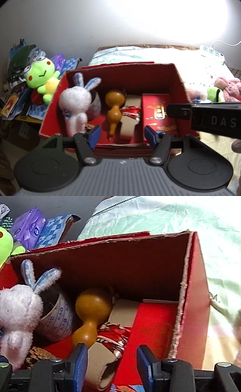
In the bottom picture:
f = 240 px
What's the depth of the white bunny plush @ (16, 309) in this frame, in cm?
Around 30.3 cm
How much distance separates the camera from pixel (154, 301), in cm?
Around 31.2 cm
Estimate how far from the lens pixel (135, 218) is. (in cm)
Around 53.0 cm
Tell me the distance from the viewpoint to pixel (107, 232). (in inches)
Around 21.3 in
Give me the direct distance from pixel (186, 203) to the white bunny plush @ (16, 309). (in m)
Around 0.387 m
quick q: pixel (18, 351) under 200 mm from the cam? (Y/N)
N
